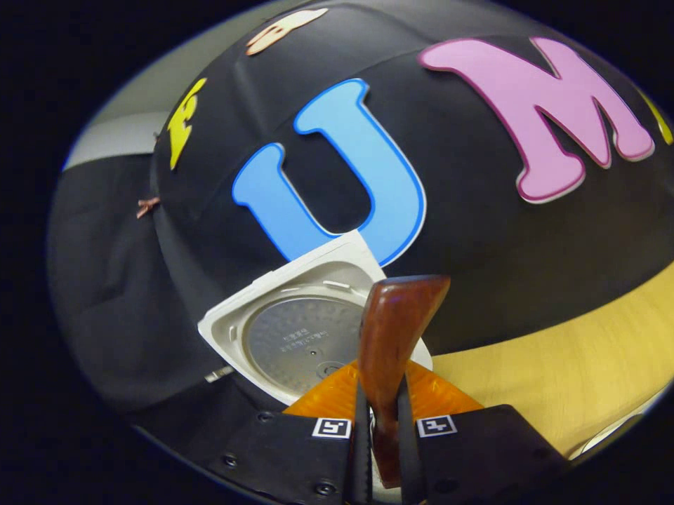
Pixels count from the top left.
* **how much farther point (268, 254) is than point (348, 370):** 0.31 m
